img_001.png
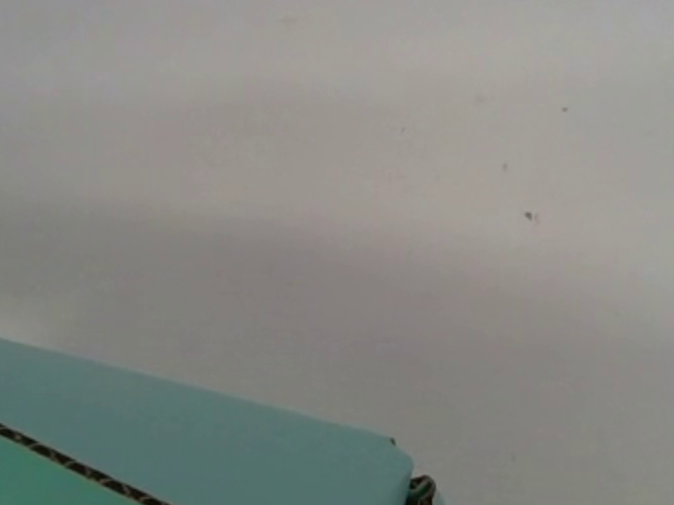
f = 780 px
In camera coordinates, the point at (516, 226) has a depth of 24.0 cm.
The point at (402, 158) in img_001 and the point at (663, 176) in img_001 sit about 8.2 cm from each other.
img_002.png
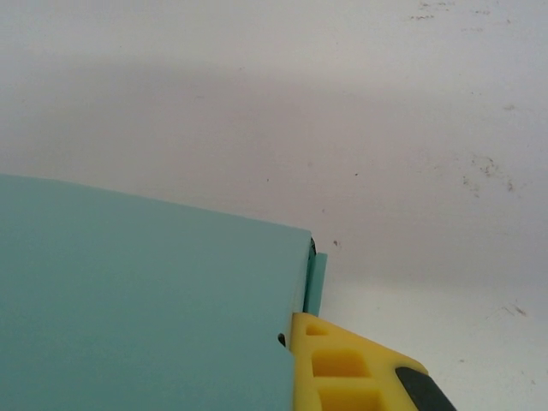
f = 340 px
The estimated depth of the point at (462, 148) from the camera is 20.0 cm.
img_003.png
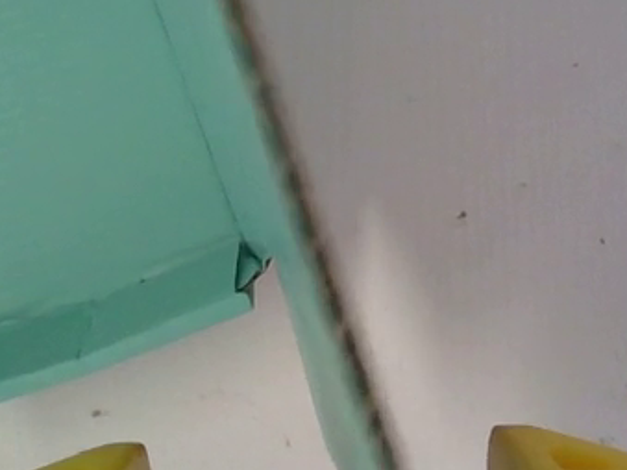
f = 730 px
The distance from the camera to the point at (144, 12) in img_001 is 33.1 cm.
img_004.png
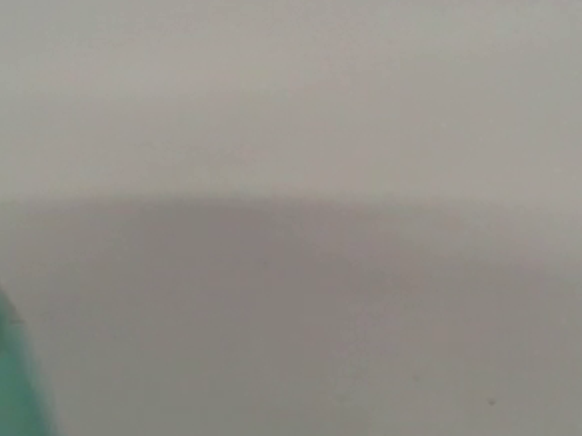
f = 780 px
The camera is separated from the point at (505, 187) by 31.9 cm.
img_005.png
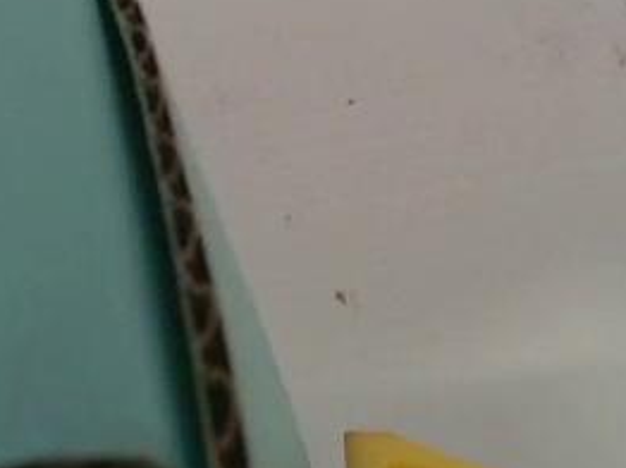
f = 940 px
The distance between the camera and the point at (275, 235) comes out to 20.1 cm.
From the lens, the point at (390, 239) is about 20.1 cm away.
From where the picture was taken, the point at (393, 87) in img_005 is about 20.8 cm away.
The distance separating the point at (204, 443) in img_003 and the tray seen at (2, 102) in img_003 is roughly 11.9 cm.
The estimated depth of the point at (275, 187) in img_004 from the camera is 35.9 cm.
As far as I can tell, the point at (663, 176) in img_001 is 23.8 cm from the camera.
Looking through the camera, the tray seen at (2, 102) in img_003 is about 20.8 cm away.
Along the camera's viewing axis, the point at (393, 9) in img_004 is 40.8 cm out.
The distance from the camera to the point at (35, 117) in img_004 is 44.8 cm.
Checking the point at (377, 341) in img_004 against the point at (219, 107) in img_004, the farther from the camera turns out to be the point at (219, 107) in img_004.
